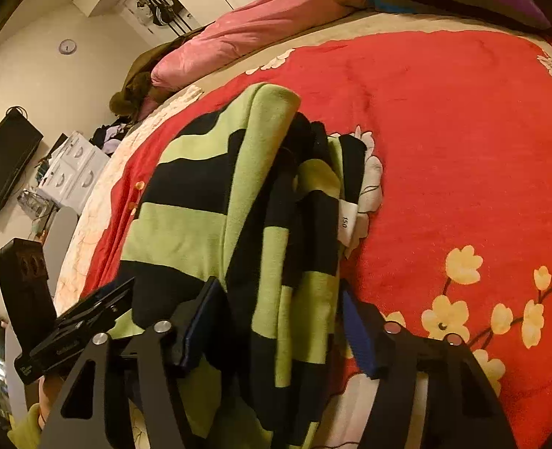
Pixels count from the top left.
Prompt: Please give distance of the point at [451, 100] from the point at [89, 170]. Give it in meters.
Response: 1.925 m.

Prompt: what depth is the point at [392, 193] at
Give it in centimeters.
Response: 12.3 cm.

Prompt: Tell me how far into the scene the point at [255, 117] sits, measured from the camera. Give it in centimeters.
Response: 9.9 cm.

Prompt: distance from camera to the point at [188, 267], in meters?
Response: 0.111 m.

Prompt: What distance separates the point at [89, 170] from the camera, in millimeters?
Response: 1240 mm.

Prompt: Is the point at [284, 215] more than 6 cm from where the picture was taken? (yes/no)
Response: Yes.

